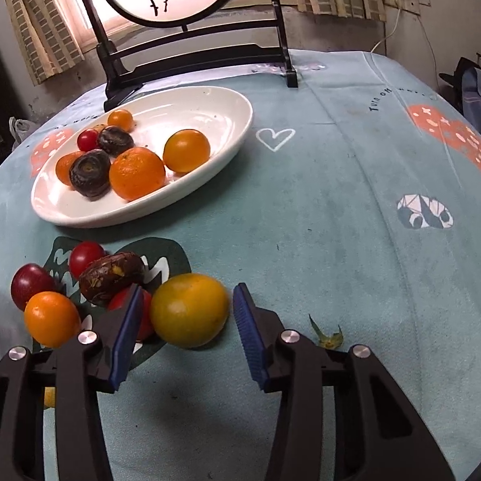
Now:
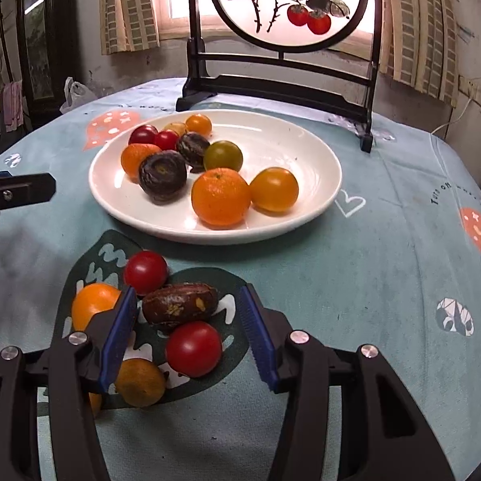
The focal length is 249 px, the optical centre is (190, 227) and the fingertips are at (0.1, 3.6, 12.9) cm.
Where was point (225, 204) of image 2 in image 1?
[136, 178]
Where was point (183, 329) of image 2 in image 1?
[113, 297]
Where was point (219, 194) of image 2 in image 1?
[128, 172]
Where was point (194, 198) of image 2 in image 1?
[112, 183]
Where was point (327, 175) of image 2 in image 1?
[239, 119]
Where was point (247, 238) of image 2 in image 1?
[164, 200]
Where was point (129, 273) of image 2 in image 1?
[72, 266]
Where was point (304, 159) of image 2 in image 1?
[221, 113]
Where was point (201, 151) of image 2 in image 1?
[120, 141]
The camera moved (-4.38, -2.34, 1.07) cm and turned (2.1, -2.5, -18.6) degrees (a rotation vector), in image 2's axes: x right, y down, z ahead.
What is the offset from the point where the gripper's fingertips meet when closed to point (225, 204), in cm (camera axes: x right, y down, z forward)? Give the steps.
Same point in image 1: (136, 178)
Lens distortion: small
Without the rotation = (136, 178) rotated by (-2.1, 2.5, 18.6) degrees = (164, 175)
Disparity in x = 164 - 225 = -61 px
Pixels from centre = 164 - 190 = -26 px
Depth = (focal length * move right - pixels from centre * move ahead) / disparity = (249 * (-4.38) - (-26) * 1.07) / (-61) = (-1090.62 - (-27.82)) / (-61) = -1062.8 / (-61) = 17.4 cm
Right of the camera = (x - centre x) * depth / focal length = (225 - 190) * 17.4 / 249 = 2.4 cm
Down from the camera = (y - centre y) * depth / focal length = (204 - 227) * 17.4 / 249 = -1.6 cm
Offset = (right, down, depth) - fingertips = (2.4, -1.6, 17.4) - (0.1, 3.6, 12.9) = (2.3, -5.2, 4.5) cm
Would closing now pinch that exact spot? no
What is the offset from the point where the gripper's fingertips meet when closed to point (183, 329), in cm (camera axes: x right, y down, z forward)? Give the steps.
Same point in image 1: (113, 297)
Lens distortion: small
Without the rotation = (113, 297) rotated by (-2.1, 2.5, 18.6) degrees = (104, 279)
Disparity in x = 104 - 183 = -79 px
Pixels from centre = 104 - 190 = -86 px
Depth = (focal length * move right - pixels from centre * move ahead) / disparity = (249 * (-4.38) - (-86) * 1.07) / (-79) = (-1090.62 - (-92.02)) / (-79) = -998.6 / (-79) = 12.6 cm
Right of the camera ≈ -0.4 cm
Down from the camera ≈ 5.5 cm
Offset = (right, down, depth) - fingertips = (-0.4, 5.5, 12.6) - (0.1, 3.6, 12.9) = (-0.5, 1.9, -0.3) cm
Would closing now pinch that exact spot? maybe
